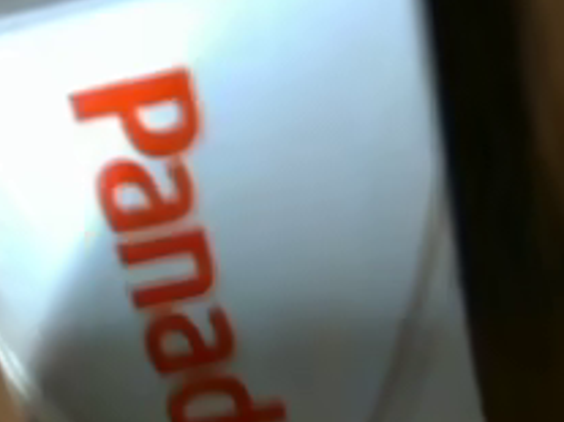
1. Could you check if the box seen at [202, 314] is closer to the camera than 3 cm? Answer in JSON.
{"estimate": false}
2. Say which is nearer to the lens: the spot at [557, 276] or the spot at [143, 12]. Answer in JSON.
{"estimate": "spot at [143, 12]"}
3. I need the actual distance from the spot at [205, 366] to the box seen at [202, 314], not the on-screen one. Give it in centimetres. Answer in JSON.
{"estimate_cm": 0.6}
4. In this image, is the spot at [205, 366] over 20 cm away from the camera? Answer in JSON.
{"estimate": false}
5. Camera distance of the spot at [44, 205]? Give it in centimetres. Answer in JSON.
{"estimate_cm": 7.8}
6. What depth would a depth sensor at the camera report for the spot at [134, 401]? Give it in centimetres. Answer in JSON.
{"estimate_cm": 8.5}
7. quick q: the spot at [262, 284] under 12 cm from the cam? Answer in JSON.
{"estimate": true}
